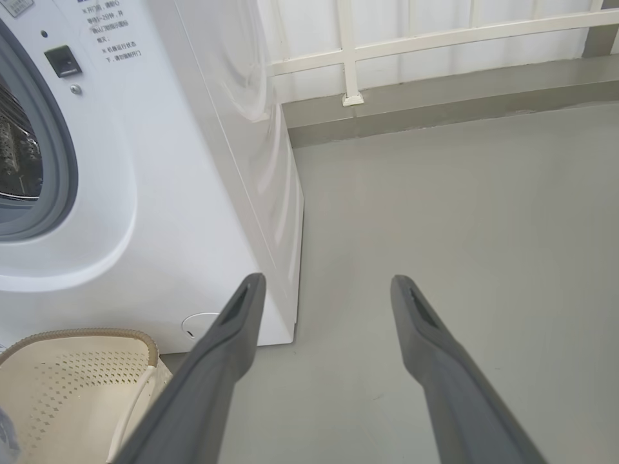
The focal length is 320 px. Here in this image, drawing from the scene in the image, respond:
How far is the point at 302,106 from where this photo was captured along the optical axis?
1136 mm

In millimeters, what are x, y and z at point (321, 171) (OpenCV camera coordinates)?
(36, -175, 928)

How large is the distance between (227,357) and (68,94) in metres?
0.32

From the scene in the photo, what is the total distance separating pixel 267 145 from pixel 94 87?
0.26 meters

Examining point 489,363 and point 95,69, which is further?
point 489,363

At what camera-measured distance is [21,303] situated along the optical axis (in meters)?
0.45

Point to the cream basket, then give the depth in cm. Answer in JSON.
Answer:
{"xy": [79, 387], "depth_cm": 53.7}

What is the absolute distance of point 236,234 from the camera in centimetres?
35.6

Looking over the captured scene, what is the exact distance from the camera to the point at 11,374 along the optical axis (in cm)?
46.7

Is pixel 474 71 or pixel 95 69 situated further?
pixel 474 71

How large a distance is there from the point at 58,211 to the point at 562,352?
0.67 m

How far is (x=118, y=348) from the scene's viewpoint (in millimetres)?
476

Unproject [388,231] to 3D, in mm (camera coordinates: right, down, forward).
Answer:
(170, -1, 682)

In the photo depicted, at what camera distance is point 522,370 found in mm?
421

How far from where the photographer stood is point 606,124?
2.626ft

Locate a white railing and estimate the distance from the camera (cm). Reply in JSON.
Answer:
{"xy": [486, 32], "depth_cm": 90.7}

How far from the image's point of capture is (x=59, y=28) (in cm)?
23.8

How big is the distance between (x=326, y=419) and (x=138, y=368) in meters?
0.30

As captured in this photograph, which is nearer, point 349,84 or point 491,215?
point 491,215
